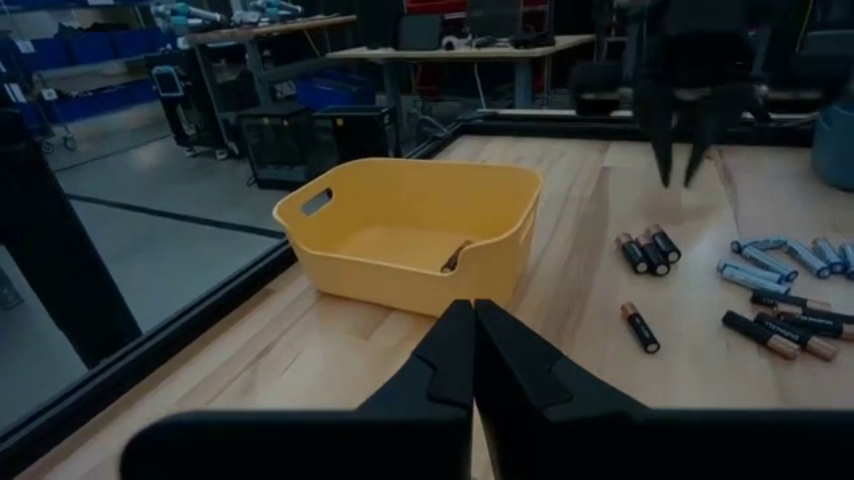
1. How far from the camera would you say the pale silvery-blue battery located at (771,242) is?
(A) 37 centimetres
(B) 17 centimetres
A
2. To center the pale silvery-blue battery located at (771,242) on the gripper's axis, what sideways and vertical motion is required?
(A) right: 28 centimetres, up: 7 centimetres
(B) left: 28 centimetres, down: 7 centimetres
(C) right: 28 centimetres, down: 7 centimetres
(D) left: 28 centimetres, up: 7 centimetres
C
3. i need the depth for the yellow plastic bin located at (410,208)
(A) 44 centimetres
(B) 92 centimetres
A
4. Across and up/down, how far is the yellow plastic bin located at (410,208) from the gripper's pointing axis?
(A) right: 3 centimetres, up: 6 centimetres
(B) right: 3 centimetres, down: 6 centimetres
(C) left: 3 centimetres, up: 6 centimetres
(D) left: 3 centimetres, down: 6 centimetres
D
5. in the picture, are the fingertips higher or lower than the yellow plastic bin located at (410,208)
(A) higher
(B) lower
B
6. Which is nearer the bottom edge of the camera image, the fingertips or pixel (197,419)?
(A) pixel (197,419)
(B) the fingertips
A
